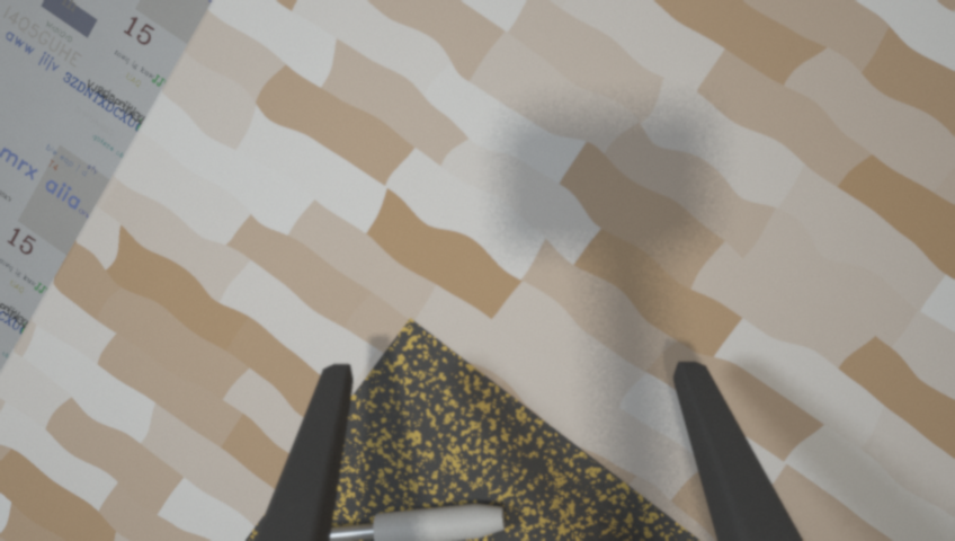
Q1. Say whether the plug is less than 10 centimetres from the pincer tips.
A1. Yes.

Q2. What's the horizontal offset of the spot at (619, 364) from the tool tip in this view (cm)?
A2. 3 centimetres right to line up with the spot at (619, 364).

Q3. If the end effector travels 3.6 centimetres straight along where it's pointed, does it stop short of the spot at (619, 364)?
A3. No.

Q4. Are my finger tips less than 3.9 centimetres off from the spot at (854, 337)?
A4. No.

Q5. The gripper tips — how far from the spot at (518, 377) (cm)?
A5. About 3 centimetres.

